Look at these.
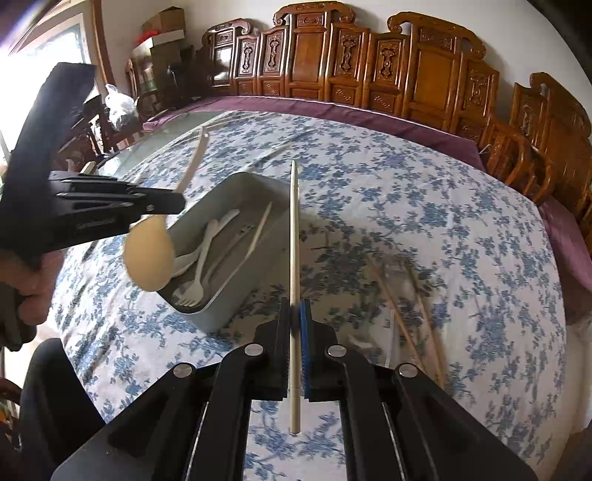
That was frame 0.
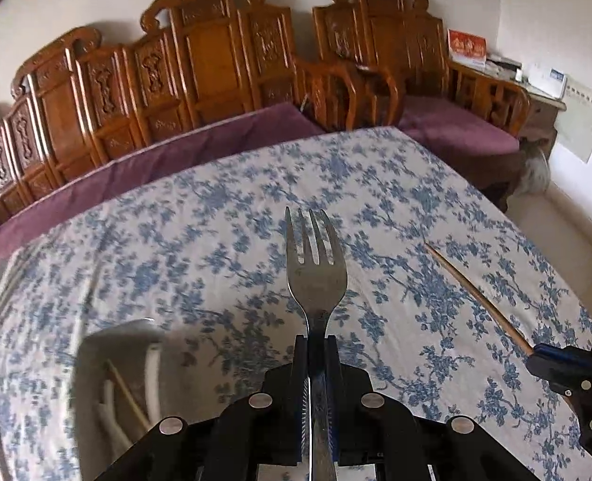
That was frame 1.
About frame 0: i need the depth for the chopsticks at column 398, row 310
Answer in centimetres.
23.4 cm
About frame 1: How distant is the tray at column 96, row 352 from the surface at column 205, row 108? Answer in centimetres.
107.6 cm
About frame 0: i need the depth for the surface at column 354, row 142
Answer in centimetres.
48.7 cm
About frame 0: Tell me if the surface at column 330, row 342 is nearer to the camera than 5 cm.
No
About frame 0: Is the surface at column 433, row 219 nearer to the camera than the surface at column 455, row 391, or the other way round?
The surface at column 455, row 391
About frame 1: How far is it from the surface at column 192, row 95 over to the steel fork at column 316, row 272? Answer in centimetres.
117.9 cm
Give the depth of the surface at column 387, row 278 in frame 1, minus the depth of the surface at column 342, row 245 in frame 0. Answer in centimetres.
4.6 cm
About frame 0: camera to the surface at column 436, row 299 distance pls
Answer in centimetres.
23.9 cm
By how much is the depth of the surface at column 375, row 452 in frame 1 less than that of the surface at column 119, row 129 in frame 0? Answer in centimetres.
113.1 cm
